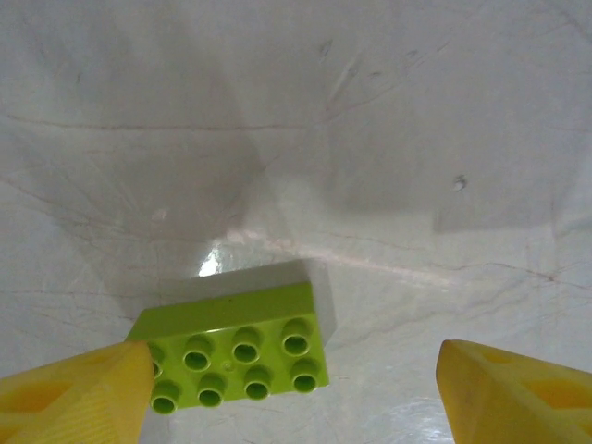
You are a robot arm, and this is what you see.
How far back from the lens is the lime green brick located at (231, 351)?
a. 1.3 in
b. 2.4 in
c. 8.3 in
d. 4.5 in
d. 4.5 in
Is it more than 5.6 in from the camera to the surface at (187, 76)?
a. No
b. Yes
a. No
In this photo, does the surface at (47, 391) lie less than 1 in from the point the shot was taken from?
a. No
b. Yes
a. No
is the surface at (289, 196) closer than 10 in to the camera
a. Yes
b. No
a. Yes
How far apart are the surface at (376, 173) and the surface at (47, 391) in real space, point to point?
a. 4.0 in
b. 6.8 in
a. 4.0 in
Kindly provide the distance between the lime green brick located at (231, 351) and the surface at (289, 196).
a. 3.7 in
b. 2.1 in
b. 2.1 in
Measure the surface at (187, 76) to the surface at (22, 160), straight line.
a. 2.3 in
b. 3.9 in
a. 2.3 in
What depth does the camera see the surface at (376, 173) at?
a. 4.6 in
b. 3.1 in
a. 4.6 in
